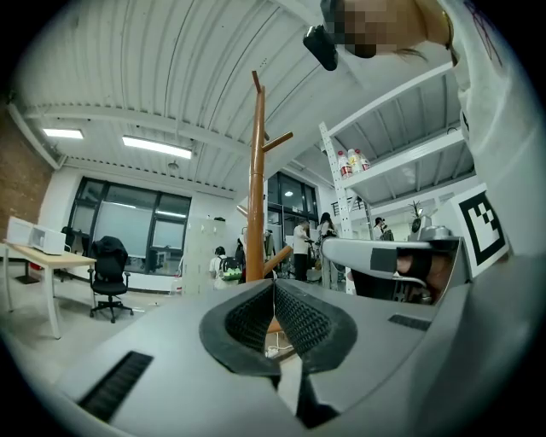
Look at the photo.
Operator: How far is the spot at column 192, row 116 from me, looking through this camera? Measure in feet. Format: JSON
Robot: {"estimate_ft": 4.7}
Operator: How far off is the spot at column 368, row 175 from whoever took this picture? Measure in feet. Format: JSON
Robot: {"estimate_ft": 1.9}
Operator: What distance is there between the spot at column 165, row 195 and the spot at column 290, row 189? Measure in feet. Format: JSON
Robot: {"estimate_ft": 16.3}
